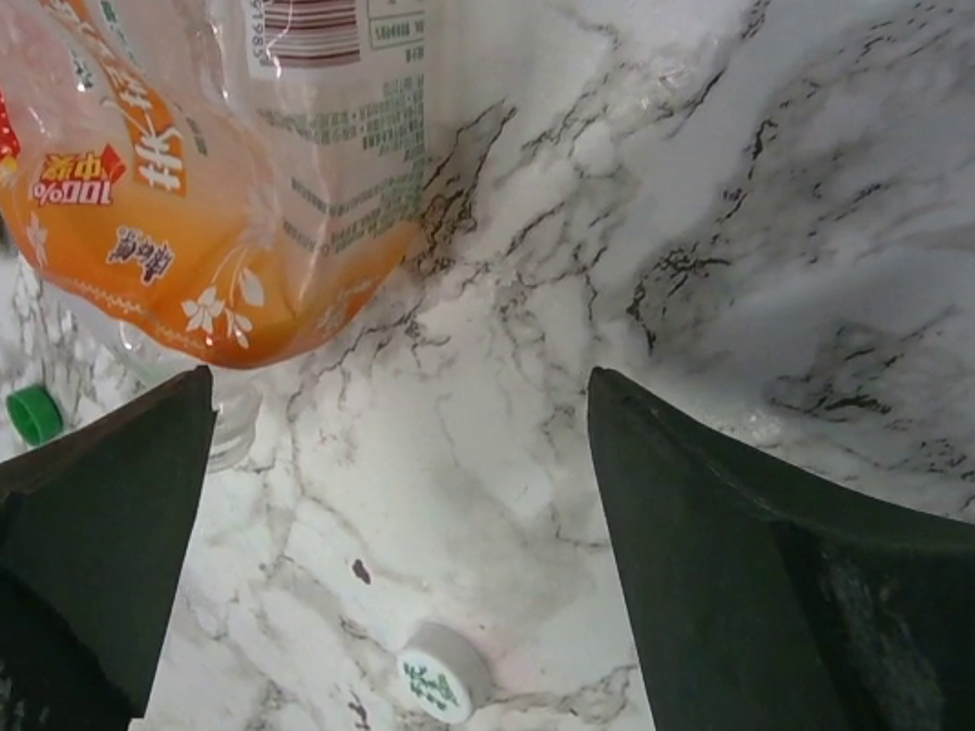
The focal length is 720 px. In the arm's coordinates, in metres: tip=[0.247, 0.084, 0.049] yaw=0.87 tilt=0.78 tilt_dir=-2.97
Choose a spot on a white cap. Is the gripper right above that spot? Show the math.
White cap: pixel (442, 667)
Where the gripper would land: (494, 328)
Gap right in the picture ~ -0.011 m
Gap up in the picture ~ -0.117 m
Picture right, in the arm's axes = (cos(yaw), sin(yaw)) = (cos(0.87), sin(0.87)) = (0.645, 0.764)
Picture up, in the arm's axes = (-sin(yaw), cos(yaw)) = (-0.764, 0.645)
Move = gap right * picture right + gap up * picture up = -0.011 * (0.645, 0.764) + (-0.117) * (-0.764, 0.645) = (0.082, -0.084) m
New position = tip + move = (0.247, 0.084) + (0.082, -0.084) = (0.329, 0.000) m
Distance to move = sqrt(0.082**2 + (-0.084)**2) = 0.117 m
Lined up (within 0.02 m)? 0.117 >= 0.02, so no
